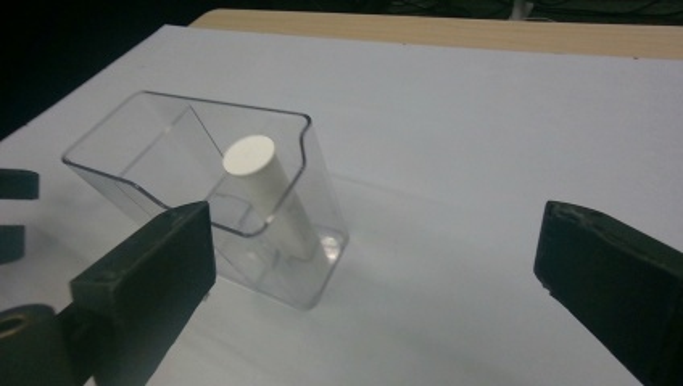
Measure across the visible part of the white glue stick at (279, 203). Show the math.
Real size ≈ 7.2 cm
Edge pixels: (240, 141), (312, 255)
Size in the image = √((312 - 240)² + (255 - 141)²) = 135 px
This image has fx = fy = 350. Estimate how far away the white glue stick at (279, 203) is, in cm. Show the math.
Depth = focal length × real size / size in the image = 350 × 7.2 / 135 = 18.7 cm
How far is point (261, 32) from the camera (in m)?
0.457
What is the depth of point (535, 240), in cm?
21.2
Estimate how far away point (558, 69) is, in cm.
30.0
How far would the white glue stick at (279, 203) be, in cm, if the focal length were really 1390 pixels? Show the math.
Depth = focal length × real size / size in the image = 1390 × 7.2 / 135 = 74.1 cm
